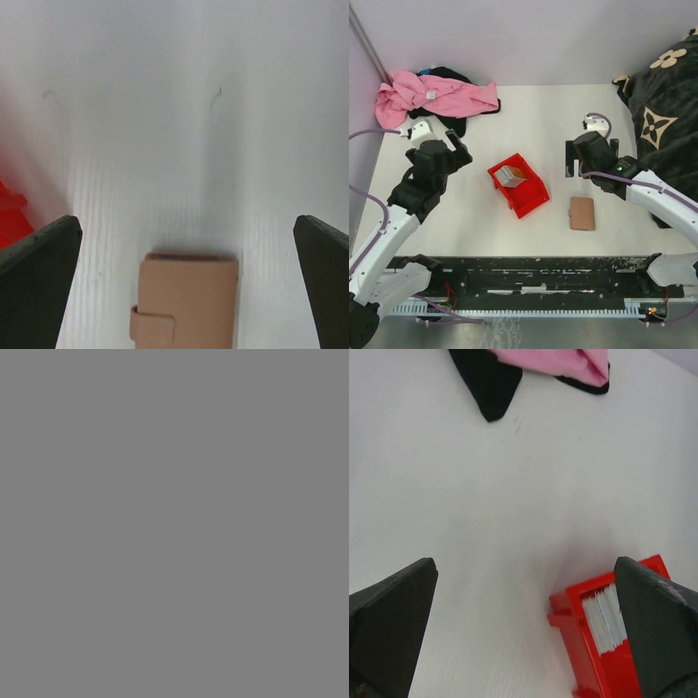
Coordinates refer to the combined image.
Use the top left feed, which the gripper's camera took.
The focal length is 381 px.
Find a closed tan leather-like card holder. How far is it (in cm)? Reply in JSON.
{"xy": [186, 320], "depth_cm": 28.0}
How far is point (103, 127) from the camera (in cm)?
30.6
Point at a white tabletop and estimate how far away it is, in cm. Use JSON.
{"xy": [171, 74], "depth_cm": 30.4}
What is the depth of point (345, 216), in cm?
30.4
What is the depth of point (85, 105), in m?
0.31
